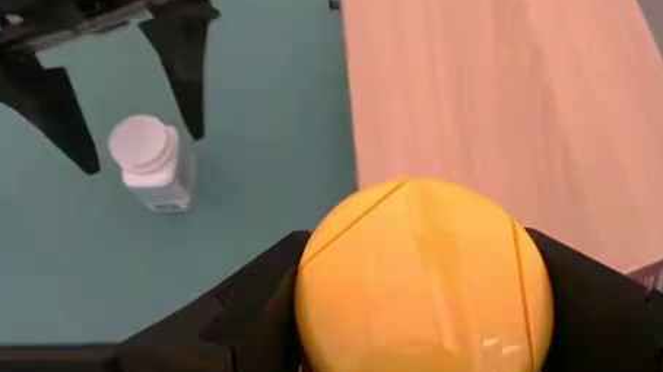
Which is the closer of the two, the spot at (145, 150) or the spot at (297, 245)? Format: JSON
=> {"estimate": "spot at (297, 245)"}
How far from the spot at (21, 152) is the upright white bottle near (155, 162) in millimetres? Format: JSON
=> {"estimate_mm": 177}
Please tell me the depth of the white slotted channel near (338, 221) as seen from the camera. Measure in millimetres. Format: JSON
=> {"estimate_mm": null}
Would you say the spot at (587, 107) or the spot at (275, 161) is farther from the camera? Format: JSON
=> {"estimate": "spot at (275, 161)"}
